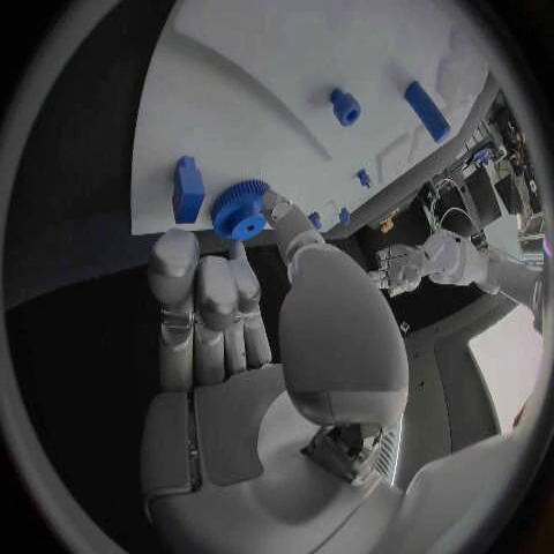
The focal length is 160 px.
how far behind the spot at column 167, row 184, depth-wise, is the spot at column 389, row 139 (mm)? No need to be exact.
43
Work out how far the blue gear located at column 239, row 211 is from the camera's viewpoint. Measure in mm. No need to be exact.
120
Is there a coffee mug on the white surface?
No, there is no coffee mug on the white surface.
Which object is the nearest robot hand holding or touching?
Its thumb appears to be touching a blue gear with a raised round hub.
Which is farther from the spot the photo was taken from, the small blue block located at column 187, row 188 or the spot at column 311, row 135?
spot at column 311, row 135
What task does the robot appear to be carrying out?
The robot seems to be picking up or handling blue parts on a white surface.
